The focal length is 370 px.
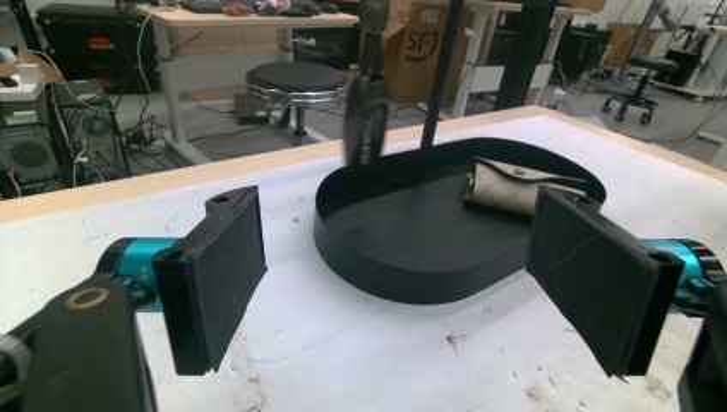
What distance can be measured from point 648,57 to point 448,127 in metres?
3.245

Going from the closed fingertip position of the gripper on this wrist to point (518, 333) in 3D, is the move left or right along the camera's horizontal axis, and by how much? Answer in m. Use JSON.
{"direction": "right", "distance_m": 0.088}

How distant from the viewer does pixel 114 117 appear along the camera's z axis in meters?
1.342

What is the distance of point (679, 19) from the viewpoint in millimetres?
3601

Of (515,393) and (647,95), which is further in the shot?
(647,95)

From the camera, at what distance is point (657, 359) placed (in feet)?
0.749

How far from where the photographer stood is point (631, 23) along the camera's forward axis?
3.829m

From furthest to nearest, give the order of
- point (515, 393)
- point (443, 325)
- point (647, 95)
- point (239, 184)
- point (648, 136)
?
point (647, 95) > point (648, 136) > point (239, 184) > point (443, 325) > point (515, 393)

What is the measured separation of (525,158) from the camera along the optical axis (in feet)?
1.404

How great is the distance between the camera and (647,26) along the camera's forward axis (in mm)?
3616

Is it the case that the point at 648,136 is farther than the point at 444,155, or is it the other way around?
the point at 648,136

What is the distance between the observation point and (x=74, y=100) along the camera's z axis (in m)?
1.257

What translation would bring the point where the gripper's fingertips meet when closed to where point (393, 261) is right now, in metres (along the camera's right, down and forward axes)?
(0.012, 0.034, 0.164)

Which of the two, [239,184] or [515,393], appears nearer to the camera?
[515,393]

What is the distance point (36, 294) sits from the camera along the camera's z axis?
0.225m

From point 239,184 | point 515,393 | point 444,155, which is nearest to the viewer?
point 515,393

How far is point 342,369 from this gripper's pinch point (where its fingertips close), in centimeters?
12.3

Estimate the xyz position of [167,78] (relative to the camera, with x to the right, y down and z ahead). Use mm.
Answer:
(-823, -536, 1548)

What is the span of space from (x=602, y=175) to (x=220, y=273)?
49.2 centimetres

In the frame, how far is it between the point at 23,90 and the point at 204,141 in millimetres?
746

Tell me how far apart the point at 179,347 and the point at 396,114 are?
252.4 centimetres

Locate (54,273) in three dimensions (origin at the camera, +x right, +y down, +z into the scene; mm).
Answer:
(-201, 44, 239)

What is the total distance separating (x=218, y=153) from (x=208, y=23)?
752mm

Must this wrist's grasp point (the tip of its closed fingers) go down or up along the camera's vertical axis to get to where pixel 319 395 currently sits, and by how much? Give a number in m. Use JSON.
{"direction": "down", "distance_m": 0.089}

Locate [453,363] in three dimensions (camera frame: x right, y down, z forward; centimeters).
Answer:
(5.1, 9.0, 21.3)

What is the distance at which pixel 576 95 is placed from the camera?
3418 millimetres

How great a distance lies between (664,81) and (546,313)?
4.683 m
